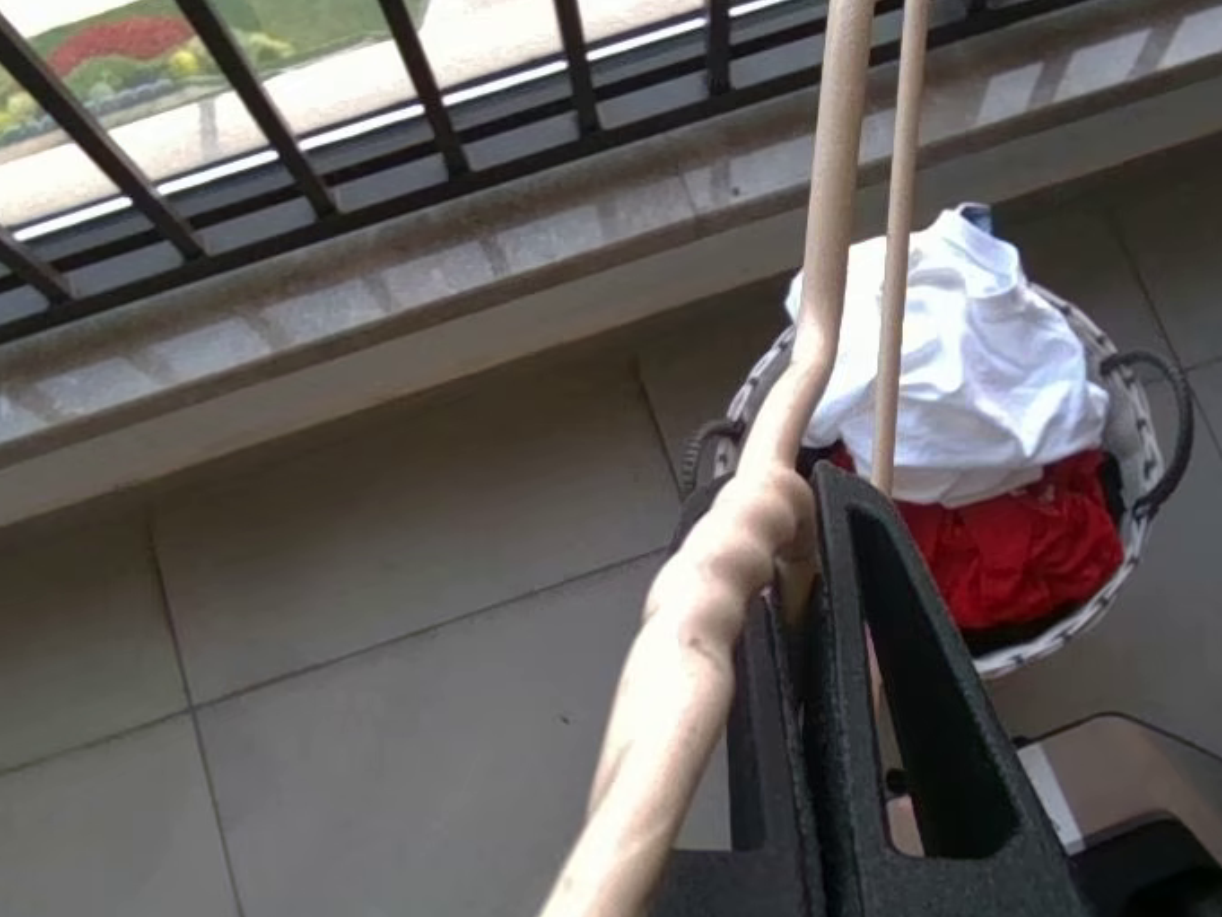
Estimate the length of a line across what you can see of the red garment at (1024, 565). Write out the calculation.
True size ≈ 12.1 cm
Edges: (1005, 494), (1042, 627)
Size in pixels = √((1042 - 1005)² + (627 - 494)²) = 138 px
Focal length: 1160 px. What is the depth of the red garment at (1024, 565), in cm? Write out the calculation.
Depth = focal length · true size / size in pixels = 1160 · 12.1 / 138 = 101.7 cm
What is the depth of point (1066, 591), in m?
1.003
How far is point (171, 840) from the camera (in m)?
1.355
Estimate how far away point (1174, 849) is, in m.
1.029
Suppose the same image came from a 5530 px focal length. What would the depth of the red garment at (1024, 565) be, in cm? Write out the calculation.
Depth = focal length · true size / size in pixels = 5530 · 12.1 / 138 = 484.9 cm
